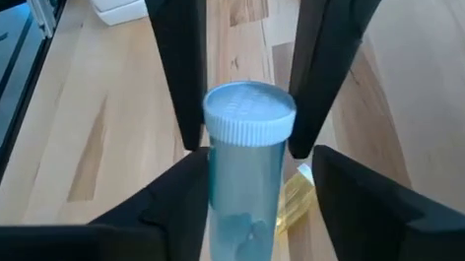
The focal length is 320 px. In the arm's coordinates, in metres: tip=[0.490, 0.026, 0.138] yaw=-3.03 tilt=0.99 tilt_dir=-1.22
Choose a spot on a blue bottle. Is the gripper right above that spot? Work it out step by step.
Blue bottle: at (247, 106)
Spot straight below the gripper: (266, 157)
Gap right in the image ≈ 0.001 m
Gap up in the image ≈ 0.004 m
Image right, in the arm's axes = (cos(yaw), sin(yaw)) = (cos(-3.03), sin(-3.03)) = (-0.994, -0.111)
Image up, in the arm's axes = (-sin(yaw), cos(yaw)) = (0.111, -0.994)
Move = gap right * image right + gap up * image up = 0.001 * (-0.994, -0.111) + 0.004 * (0.111, -0.994) = (-0.001, -0.004) m
Target = tip + move = (0.490, 0.026) + (-0.001, -0.004) = (0.489, 0.022) m
Distance to move = sqrt((-0.001)^2 + (-0.004)^2) = 0.004 m
Lined up (within 0.02 m)? 0.004 < 0.02, so yes
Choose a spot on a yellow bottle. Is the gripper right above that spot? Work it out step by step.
Yellow bottle: at (298, 196)
Spot straight below the gripper: (266, 157)
Gap right in the image ≈ -0.011 m (as if seen from straight overhead; perspective puts the point's pixel right of the landing spot)
Gap up in the image ≈ 0.026 m (as if seen from straight overhead; perspective puts the point's pixel below the landing spot)
Image right, in the arm's axes = (cos(yaw), sin(yaw)) = (cos(-3.03), sin(-3.03)) = (-0.994, -0.111)
Image up, in the arm's axes = (-sin(yaw), cos(yaw)) = (0.111, -0.994)
Move = gap right * image right + gap up * image up = -0.011 * (-0.994, -0.111) + 0.026 * (0.111, -0.994) = (0.014, -0.025) m
Target = tip + move = (0.490, 0.026) + (0.014, -0.025) = (0.504, 0.001) m
Distance to move = sqrt(0.014^2 + (-0.025)^2) = 0.029 m
Lined up (within 0.02 m)? 0.029 >= 0.02, so no
